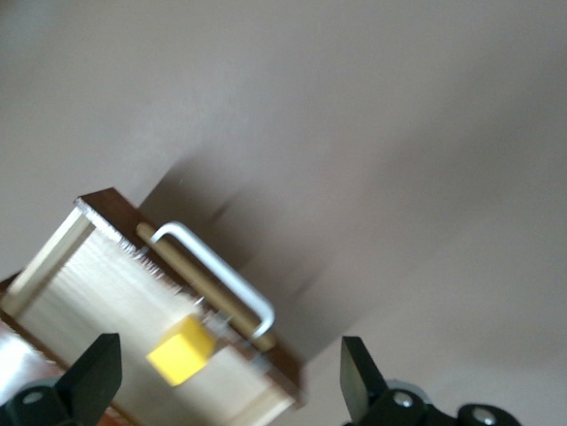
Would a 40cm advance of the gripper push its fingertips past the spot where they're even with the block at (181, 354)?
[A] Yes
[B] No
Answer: A
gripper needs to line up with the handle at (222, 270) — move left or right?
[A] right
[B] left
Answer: B
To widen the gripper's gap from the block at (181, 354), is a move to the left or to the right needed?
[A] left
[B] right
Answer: B
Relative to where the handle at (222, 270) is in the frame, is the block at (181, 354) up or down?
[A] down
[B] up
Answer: A
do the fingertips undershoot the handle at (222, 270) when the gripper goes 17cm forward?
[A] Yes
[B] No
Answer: A
